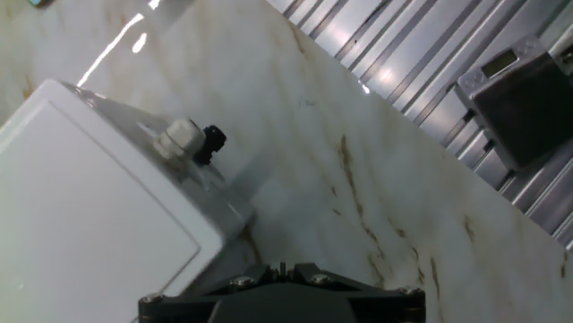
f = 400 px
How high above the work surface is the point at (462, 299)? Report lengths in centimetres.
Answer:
0.0 centimetres
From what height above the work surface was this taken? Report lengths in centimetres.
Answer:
46.8 centimetres
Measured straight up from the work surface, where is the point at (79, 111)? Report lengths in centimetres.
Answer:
19.7 centimetres
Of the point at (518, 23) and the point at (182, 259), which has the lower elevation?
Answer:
the point at (518, 23)
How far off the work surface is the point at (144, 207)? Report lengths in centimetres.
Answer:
19.9 centimetres
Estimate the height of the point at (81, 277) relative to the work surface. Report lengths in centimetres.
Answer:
19.8 centimetres
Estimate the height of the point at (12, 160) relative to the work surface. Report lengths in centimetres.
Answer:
19.8 centimetres
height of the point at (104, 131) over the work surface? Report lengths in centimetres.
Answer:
19.8 centimetres
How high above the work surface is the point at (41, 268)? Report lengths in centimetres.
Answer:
19.8 centimetres
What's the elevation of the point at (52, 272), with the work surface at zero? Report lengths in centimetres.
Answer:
19.8 centimetres
